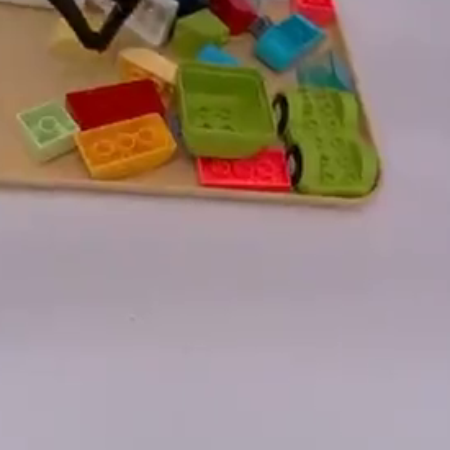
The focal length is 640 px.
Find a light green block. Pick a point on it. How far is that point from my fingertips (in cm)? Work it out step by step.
Where the fingertips would meet: at (165, 392), depth ≈ 9.5 cm
Light green block: at (48, 128), depth ≈ 43.8 cm
Forward = object depth - fingertip depth = 43.8 - 9.5 = 34.3 cm
Right of the fingertips ≈ -7.7 cm
Down from the fingertips ≈ -5.4 cm
Straight-line distance = √(forward² + right² + down²) = √(34.3² + (-7.7)² + (-5.4)²) = 35.6 cm
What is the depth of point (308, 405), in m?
0.370
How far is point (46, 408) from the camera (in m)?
0.347
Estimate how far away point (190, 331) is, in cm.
38.6
